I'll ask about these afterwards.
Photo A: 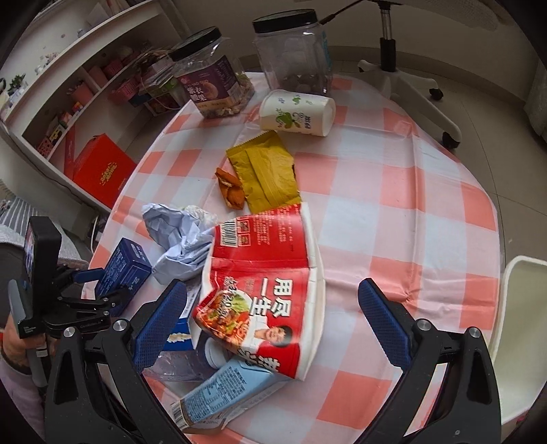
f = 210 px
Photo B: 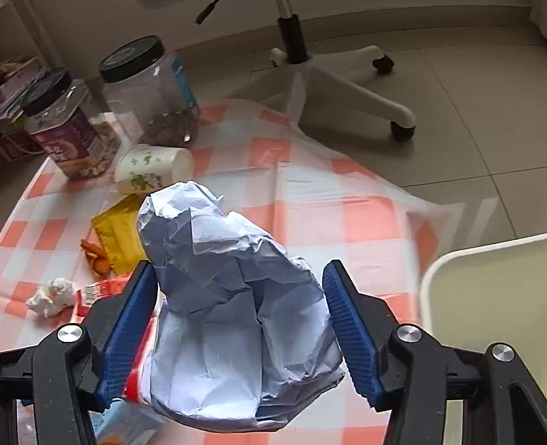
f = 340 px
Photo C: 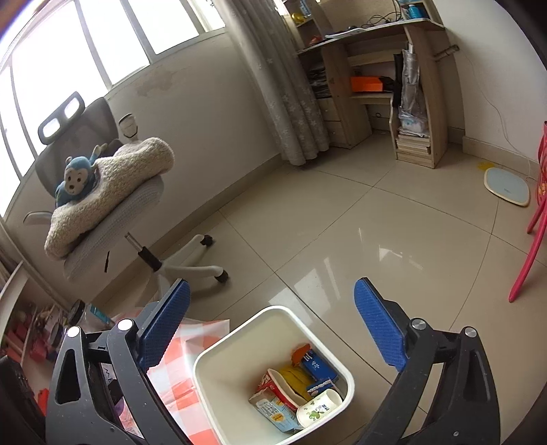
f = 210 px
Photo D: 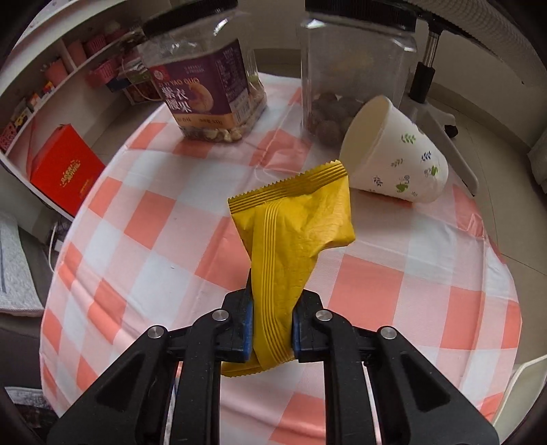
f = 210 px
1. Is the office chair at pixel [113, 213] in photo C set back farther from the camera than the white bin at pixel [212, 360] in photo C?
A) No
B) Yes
B) Yes
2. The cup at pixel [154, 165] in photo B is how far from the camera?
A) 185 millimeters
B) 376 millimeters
B) 376 millimeters
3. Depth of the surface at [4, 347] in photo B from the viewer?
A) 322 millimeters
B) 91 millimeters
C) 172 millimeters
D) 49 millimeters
A) 322 millimeters
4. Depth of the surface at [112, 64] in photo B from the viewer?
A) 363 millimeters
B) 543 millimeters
A) 363 millimeters
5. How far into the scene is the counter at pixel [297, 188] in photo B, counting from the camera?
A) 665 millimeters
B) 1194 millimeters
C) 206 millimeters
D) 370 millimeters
D) 370 millimeters
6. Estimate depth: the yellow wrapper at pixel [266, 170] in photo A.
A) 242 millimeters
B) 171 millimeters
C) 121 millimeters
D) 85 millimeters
A) 242 millimeters
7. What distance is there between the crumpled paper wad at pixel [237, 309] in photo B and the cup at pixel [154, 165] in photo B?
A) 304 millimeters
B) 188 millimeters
A) 304 millimeters
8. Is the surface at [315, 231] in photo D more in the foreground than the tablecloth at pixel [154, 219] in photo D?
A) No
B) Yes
B) Yes
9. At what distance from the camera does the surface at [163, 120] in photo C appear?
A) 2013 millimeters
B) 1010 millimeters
B) 1010 millimeters
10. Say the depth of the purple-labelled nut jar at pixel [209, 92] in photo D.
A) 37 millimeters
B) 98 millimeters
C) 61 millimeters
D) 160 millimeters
D) 160 millimeters
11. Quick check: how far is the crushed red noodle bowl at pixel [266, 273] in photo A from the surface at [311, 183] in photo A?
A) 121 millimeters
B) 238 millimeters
A) 121 millimeters
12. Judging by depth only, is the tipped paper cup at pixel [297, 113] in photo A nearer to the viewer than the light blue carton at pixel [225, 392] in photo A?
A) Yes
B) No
B) No
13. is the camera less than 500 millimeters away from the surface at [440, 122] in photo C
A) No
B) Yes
A) No
